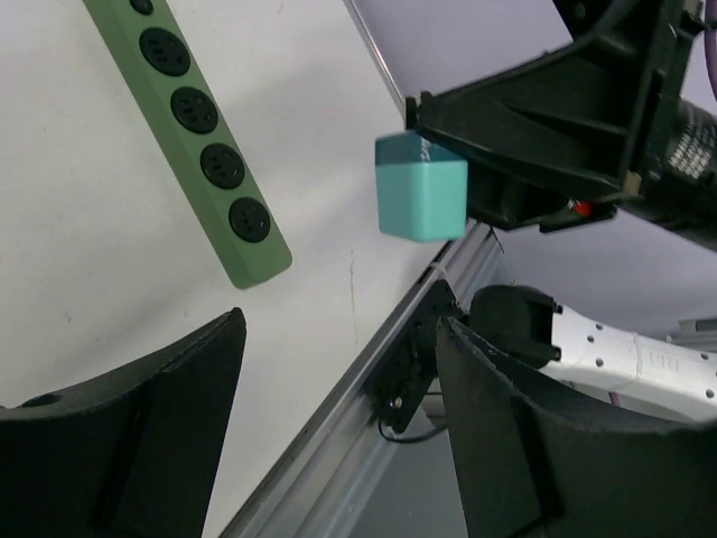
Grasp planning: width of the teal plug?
roughly 1.5 inches

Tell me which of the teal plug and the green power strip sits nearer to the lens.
the teal plug

